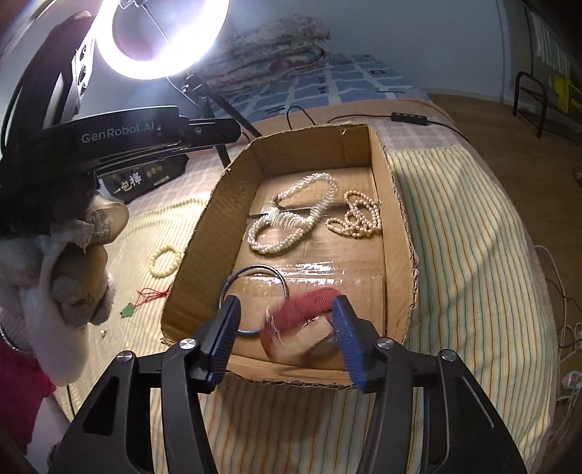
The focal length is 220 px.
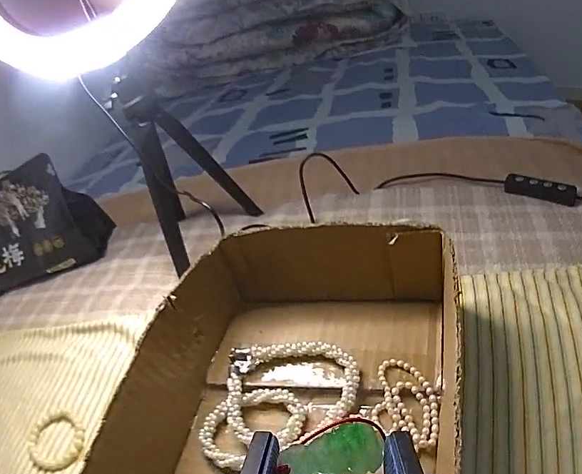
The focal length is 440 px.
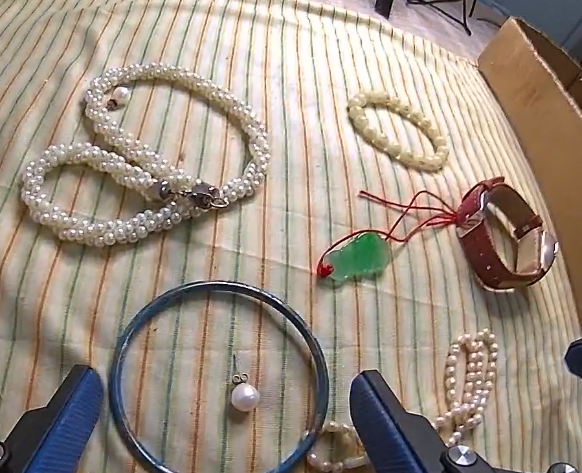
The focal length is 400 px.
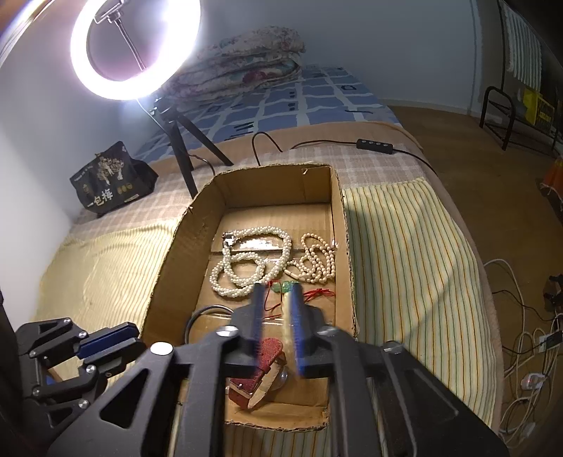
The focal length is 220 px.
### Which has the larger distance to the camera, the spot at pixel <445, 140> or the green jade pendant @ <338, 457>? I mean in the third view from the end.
The spot at pixel <445, 140> is further away.

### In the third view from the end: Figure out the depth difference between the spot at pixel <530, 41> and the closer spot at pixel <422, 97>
594 mm farther.

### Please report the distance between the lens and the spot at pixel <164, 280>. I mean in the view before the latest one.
It's roughly 130 mm from the lens.

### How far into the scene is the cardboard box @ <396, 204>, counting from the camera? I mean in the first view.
The camera is 156 mm from the cardboard box @ <396, 204>.

